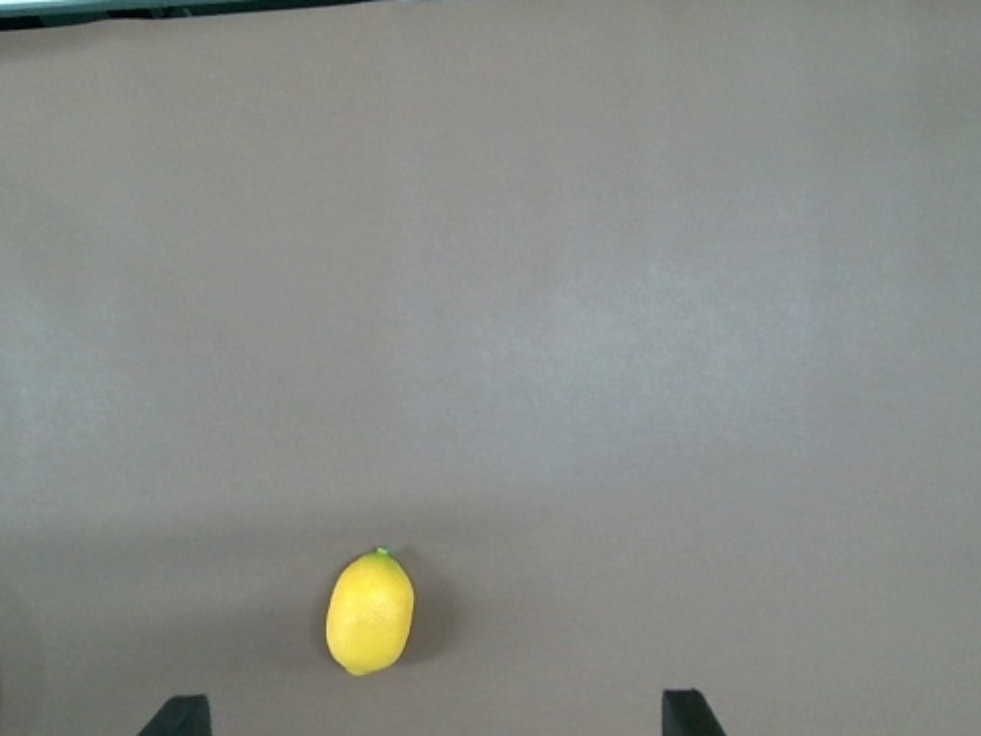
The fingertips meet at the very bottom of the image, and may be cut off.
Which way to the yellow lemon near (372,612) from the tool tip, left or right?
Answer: left
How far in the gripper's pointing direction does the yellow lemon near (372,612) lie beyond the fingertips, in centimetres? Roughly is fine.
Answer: 36
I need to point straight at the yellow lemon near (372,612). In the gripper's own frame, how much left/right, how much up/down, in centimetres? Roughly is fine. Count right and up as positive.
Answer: (-7, -11)
